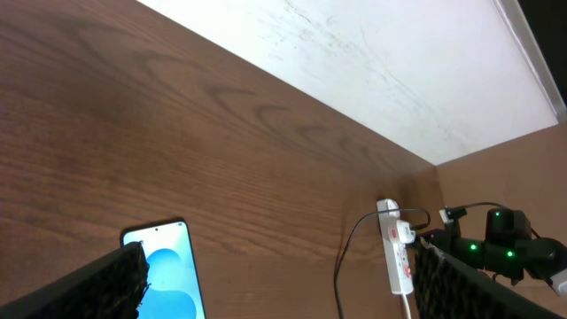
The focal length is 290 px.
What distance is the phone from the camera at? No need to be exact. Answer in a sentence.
It's 315 mm away.

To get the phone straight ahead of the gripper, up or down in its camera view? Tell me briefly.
Down, in the image.

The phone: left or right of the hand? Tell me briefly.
Left, no doubt.

